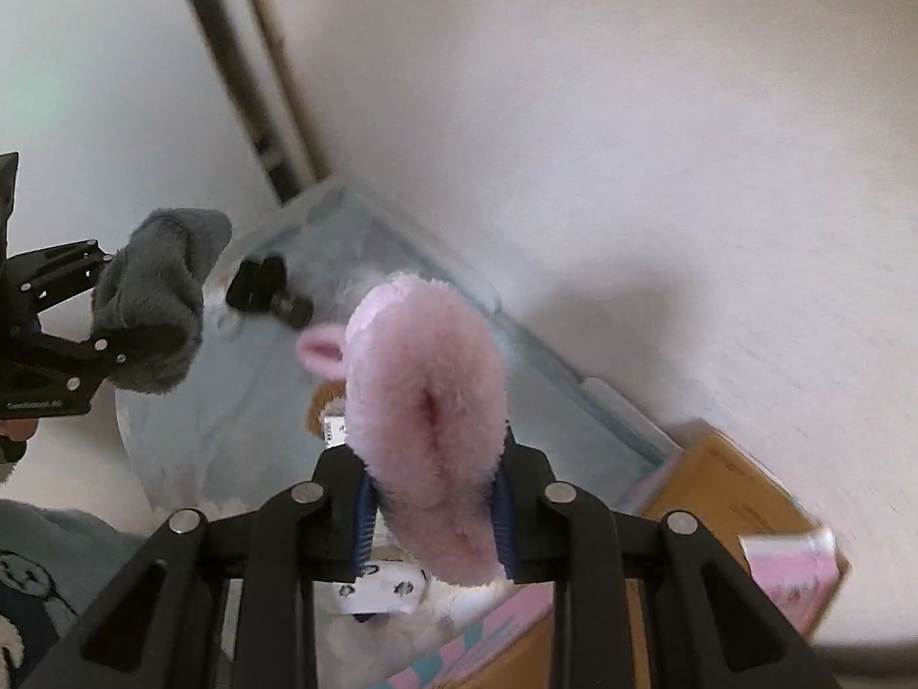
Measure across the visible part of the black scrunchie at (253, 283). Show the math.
Real size ≈ 5.9 cm
Edges: (266, 313), (283, 257)
Apparent size = √((283 − 266)² + (313 − 257)²) = 59 px
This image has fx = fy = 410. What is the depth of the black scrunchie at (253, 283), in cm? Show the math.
Depth = focal length × real size / apparent size = 410 × 5.9 / 59 = 41.0 cm
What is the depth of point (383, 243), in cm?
42.3
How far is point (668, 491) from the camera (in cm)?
16.9
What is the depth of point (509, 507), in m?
0.077
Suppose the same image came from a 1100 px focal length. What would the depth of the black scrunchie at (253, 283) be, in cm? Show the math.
Depth = focal length × real size / apparent size = 1100 × 5.9 / 59 = 110.0 cm
